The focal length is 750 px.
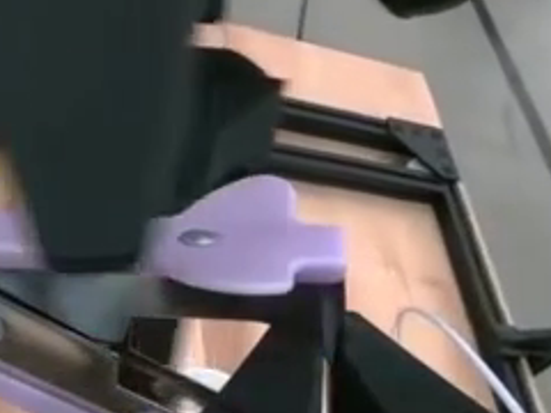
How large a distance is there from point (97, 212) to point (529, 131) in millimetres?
2800

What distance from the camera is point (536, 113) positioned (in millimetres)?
2812

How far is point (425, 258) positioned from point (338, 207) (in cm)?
8.4

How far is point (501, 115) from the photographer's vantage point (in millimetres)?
2698

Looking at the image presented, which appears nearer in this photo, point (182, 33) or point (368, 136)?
point (182, 33)

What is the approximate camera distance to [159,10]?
8.2 cm

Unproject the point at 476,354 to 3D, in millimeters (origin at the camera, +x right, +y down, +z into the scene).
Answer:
(153, 113, 574)

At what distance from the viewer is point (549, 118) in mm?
2837

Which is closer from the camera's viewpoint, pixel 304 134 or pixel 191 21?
pixel 191 21

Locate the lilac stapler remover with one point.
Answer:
[230, 244]

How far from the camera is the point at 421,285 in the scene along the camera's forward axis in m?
0.60

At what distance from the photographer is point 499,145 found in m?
2.57

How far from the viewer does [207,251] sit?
11.1 cm

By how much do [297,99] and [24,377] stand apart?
560 mm

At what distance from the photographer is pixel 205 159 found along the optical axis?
0.14 meters

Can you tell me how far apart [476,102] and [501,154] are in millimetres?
257

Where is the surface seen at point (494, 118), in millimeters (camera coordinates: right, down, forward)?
(774, -313, 2671)

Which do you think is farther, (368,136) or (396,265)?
(368,136)
